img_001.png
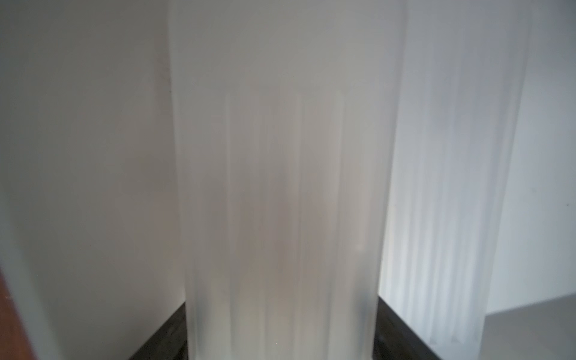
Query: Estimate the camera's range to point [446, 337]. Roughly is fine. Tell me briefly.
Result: I'd say 15cm.
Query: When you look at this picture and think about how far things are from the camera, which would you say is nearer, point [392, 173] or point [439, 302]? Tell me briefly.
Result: point [392, 173]
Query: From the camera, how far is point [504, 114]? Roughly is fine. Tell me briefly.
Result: That's 13cm.
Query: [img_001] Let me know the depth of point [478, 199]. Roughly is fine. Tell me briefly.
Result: The depth is 14cm.
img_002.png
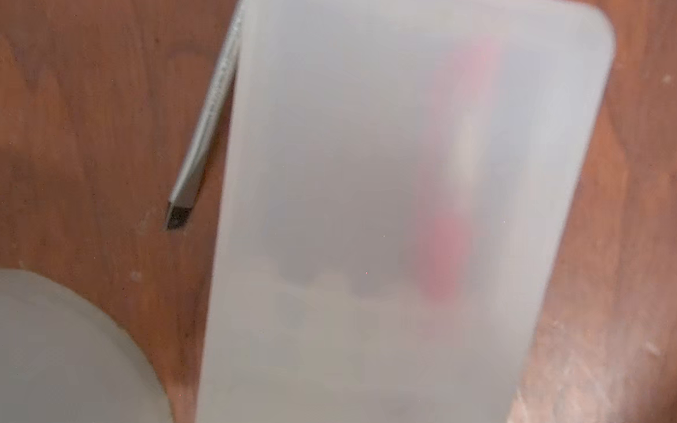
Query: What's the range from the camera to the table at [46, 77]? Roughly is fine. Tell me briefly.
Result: Roughly 11cm.
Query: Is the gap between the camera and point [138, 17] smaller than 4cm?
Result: No
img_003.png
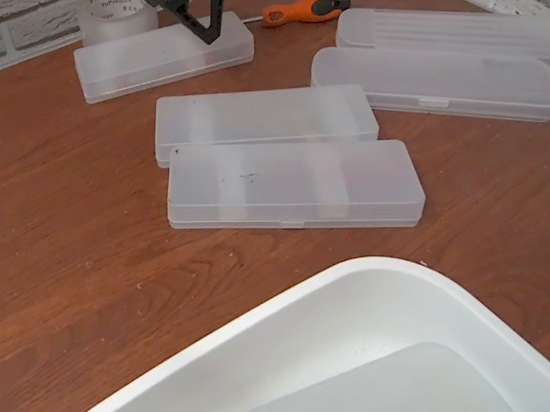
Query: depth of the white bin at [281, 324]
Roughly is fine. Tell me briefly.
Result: Depth: 30cm.
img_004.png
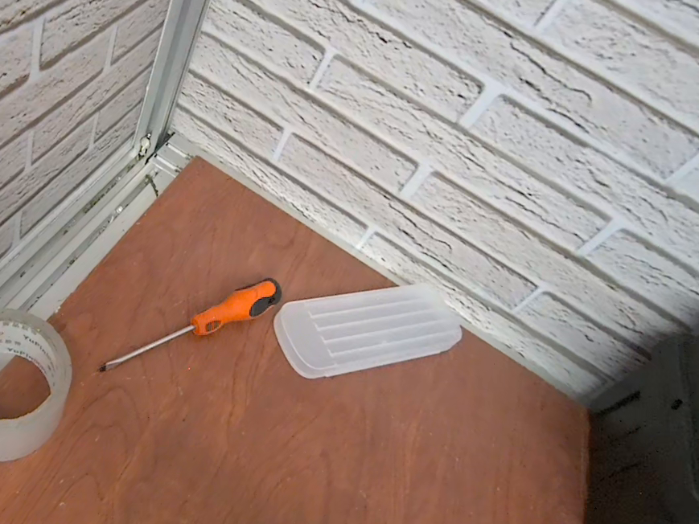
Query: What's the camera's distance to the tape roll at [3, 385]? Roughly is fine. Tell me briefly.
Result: The depth is 36cm.
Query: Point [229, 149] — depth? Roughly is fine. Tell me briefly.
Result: Depth: 69cm.
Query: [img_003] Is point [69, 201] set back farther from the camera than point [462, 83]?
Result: No
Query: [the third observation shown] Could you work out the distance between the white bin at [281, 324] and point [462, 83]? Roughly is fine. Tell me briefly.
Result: They're about 34cm apart.
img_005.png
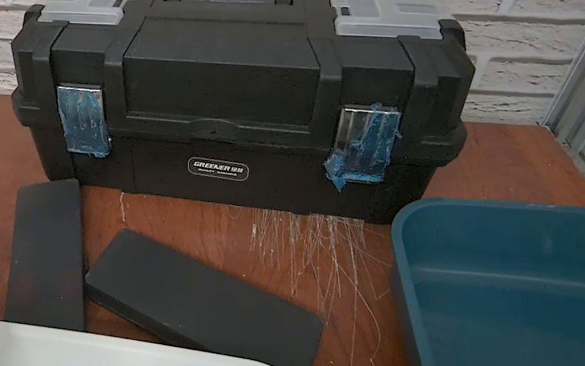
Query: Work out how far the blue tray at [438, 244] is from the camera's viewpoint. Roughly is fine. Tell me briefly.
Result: Maybe 46cm.
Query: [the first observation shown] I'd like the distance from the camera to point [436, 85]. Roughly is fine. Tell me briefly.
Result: About 12cm.
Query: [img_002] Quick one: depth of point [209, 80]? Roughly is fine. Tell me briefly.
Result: Its depth is about 10cm.
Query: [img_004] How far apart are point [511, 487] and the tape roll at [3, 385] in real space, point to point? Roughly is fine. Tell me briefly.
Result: Best guess: 47cm.
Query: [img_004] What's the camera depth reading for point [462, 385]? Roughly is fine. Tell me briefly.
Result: Roughly 63cm from the viewpoint.
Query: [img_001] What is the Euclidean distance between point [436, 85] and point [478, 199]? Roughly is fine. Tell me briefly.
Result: Just about 8cm.
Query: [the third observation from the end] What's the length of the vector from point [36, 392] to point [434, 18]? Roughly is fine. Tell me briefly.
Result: They're about 55cm apart.
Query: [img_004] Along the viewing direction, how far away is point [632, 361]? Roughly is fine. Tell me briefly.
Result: Depth: 72cm.
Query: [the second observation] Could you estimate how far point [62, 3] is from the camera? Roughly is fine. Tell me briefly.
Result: I'd estimate 10cm.
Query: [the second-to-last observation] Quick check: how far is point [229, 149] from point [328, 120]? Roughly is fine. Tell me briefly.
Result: About 13cm apart.
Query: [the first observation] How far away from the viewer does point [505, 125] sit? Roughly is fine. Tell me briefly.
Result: I'd say 13cm.
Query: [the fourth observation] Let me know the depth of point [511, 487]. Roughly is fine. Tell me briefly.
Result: It's about 58cm away.
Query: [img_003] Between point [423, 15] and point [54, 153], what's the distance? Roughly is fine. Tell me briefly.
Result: Best guess: 44cm.
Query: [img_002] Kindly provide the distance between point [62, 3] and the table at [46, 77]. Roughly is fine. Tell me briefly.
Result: I get 2cm.
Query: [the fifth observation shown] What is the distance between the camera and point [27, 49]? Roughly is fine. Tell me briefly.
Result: Around 37cm.
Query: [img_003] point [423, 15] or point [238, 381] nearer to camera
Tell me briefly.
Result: Point [238, 381] is nearer the lens.
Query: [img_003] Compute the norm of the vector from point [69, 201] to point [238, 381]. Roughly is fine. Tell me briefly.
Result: It's about 22cm.
